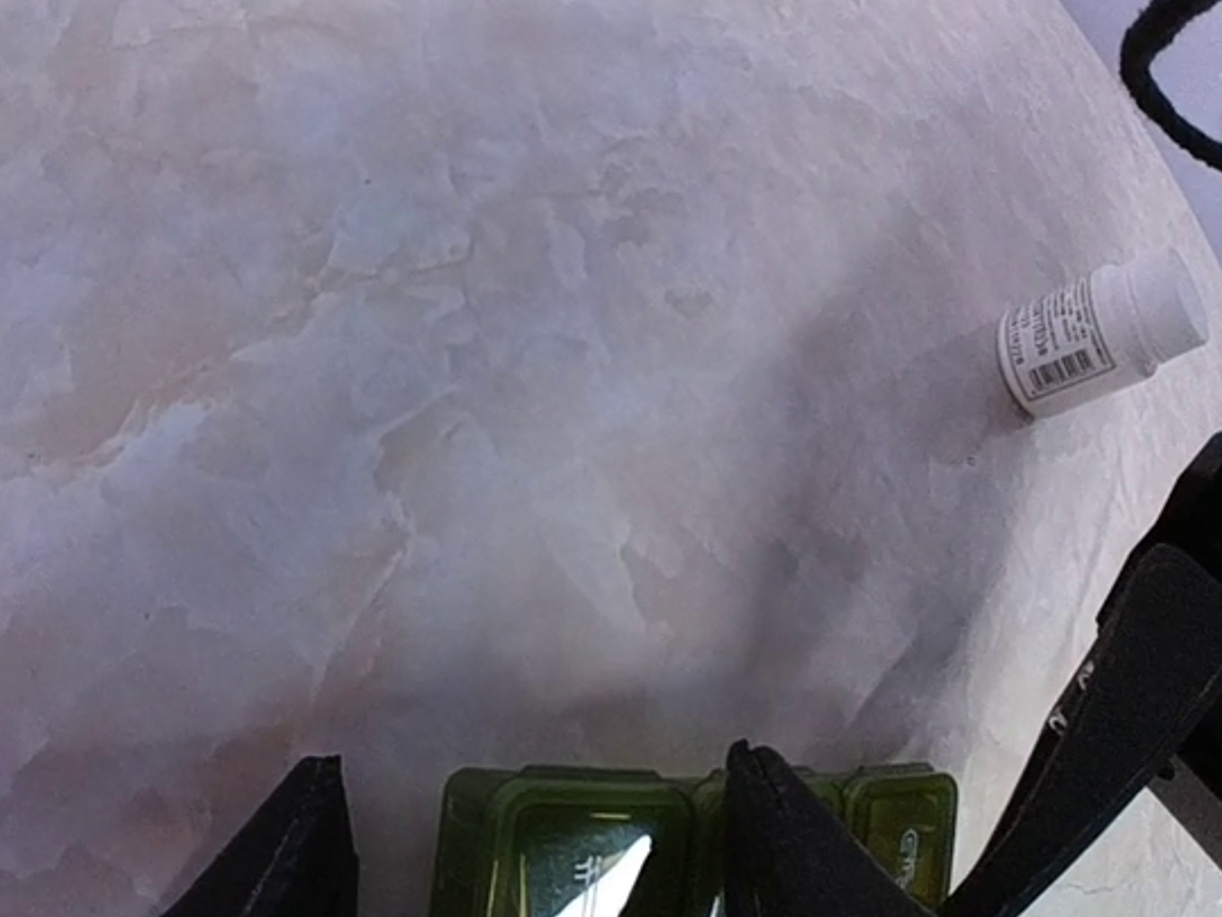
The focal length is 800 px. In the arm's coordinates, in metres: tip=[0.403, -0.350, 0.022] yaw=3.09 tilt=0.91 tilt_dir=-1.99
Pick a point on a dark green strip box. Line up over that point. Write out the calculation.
Dark green strip box: at (569, 847)
Where the gripper would land: (535, 791)
Offset right in the image: about -0.001 m
Offset up in the image: about -0.006 m
Image right, in the arm's axes = (cos(yaw), sin(yaw)) = (cos(3.09), sin(3.09)) = (-0.999, 0.052)
Image up, in the arm's axes = (-sin(yaw), cos(yaw)) = (-0.052, -0.999)
Move = offset right * image right + offset up * image up = -0.001 * (-0.999, 0.052) + (-0.006) * (-0.052, -0.999) = (0.001, 0.006) m
Goal = tip + move = (0.403, -0.350) + (0.001, 0.006) = (0.404, -0.344) m
Length of the move = sqrt(0.001^2 + 0.006^2) = 0.006 m
Lined up to begin with (within 0.02 m)? 0.006 < 0.02, so yes
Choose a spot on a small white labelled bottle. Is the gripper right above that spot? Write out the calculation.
Small white labelled bottle: at (1096, 336)
Where the gripper would land: (535, 791)
Offset right in the image: about 0.158 m
Offset up in the image: about 0.088 m
Image right, in the arm's axes = (cos(yaw), sin(yaw)) = (cos(3.09), sin(3.09)) = (-0.999, 0.052)
Image up, in the arm's axes = (-sin(yaw), cos(yaw)) = (-0.052, -0.999)
Move = offset right * image right + offset up * image up = 0.158 * (-0.999, 0.052) + 0.088 * (-0.052, -0.999) = (-0.162, -0.080) m
Goal = tip + move = (0.403, -0.350) + (-0.162, -0.080) = (0.241, -0.430) m
Length of the move = sqrt((-0.162)^2 + (-0.080)^2) = 0.181 m
Lined up (within 0.02 m)? 0.181 >= 0.02, so no
